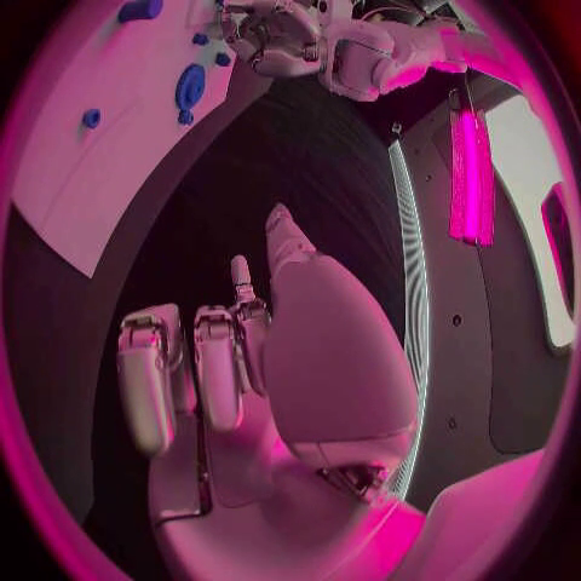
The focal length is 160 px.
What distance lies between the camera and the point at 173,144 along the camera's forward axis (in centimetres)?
20.4

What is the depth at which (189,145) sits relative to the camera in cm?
26.1

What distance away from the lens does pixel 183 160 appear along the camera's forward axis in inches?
10.67

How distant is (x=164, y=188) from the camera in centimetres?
25.1
